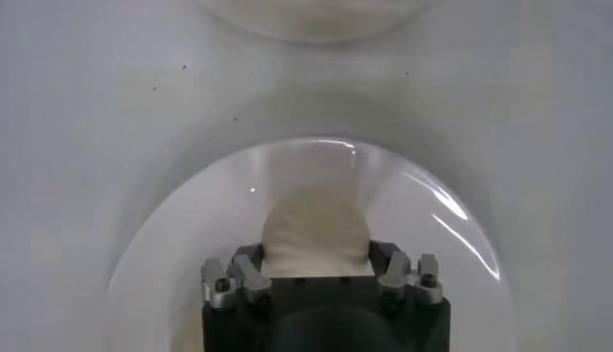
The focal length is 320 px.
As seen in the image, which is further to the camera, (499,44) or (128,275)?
(499,44)

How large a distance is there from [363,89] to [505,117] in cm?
13.2

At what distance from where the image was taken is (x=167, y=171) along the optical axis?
0.260 m

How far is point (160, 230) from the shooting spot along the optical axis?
23.6 centimetres

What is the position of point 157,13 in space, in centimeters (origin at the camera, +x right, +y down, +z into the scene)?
(-12.8, -14.2, 26.4)

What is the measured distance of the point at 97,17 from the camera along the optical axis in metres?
0.260

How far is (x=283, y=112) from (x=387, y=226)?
0.129 meters

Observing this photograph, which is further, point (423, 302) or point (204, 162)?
point (204, 162)

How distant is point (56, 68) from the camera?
256 millimetres

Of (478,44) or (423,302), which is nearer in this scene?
(423,302)

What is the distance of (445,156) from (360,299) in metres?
0.178

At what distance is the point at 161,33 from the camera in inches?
10.38

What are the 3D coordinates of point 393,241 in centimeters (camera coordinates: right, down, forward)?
(7.1, 5.0, 26.4)

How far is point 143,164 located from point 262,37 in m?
0.147

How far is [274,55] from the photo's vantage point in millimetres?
270

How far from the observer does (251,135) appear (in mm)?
266

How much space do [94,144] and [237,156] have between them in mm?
123

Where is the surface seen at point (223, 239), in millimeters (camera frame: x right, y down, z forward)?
(-68, 46, 250)

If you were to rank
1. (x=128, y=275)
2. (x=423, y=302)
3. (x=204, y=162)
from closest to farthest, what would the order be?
(x=423, y=302) < (x=128, y=275) < (x=204, y=162)

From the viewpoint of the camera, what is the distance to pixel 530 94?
0.937 feet

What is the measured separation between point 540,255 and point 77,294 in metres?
0.396

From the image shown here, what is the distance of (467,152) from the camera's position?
0.279 m

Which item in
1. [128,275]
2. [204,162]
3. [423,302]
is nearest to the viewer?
[423,302]
